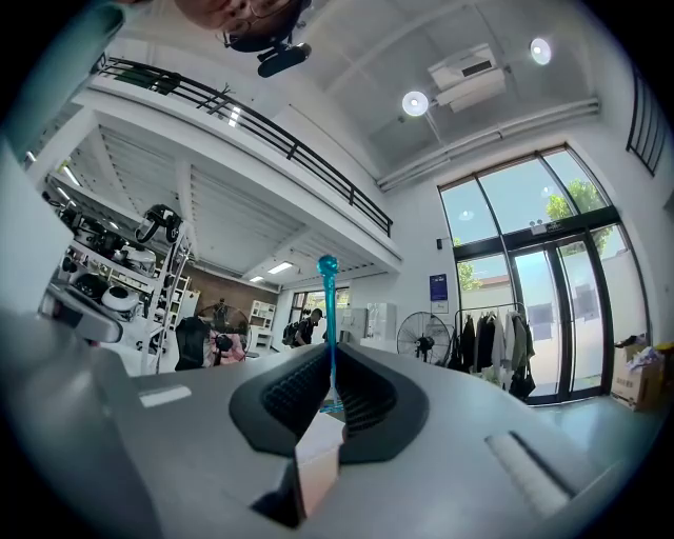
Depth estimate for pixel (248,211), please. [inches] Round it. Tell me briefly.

Pixel (248,211) sits 88 inches from the camera.

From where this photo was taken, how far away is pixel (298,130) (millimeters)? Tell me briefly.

From where the picture was taken, pixel (298,130) is about 2375 millimeters away.

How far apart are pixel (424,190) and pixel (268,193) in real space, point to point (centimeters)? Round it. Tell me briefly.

A straight line from pixel (424,190) to pixel (268,193) would be 346 centimeters long.

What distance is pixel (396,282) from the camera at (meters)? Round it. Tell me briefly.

The range from the camera to pixel (396,282) is 3.07 meters.

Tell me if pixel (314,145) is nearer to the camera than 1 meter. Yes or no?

No

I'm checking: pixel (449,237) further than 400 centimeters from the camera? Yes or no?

No

